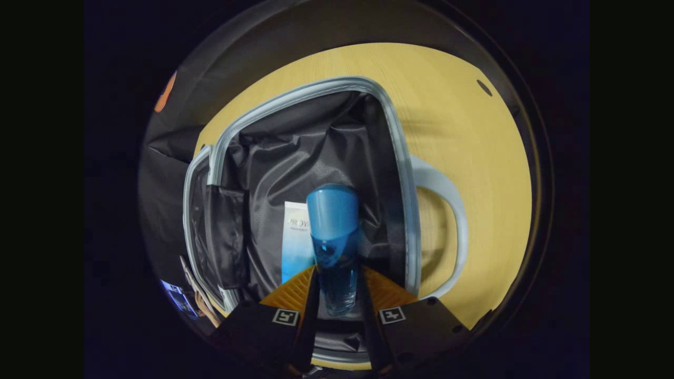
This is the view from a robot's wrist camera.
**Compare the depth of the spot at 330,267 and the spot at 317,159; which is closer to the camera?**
the spot at 330,267

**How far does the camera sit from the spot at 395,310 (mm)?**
67 millimeters

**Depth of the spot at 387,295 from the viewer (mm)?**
86 millimeters

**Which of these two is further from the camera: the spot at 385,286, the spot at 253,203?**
the spot at 253,203

